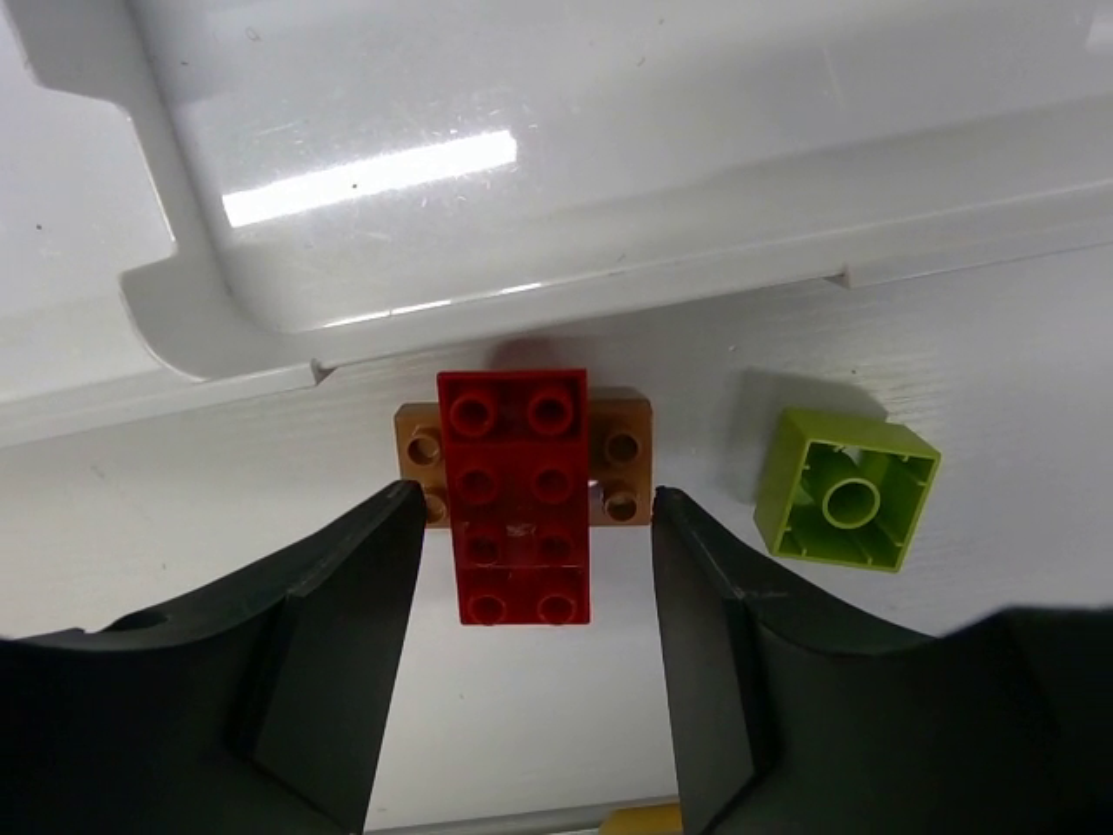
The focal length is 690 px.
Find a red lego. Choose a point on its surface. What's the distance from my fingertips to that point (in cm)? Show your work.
Where the fingertips would meet: at (528, 500), depth ≈ 14.9 cm
Red lego: at (512, 425), depth ≈ 14.8 cm
Ahead = object depth − fingertip depth = 14.8 − 14.9 = -0.1 cm
Right of the fingertips ≈ -0.4 cm
Down from the fingertips ≈ -1.6 cm
Total distance = √(ahead² + right² + down²) = √((-0.1)² + (-0.4)² + (-1.6)²) = 1.7 cm
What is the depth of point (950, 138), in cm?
14.6
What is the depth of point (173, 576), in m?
0.195
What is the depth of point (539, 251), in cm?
15.7
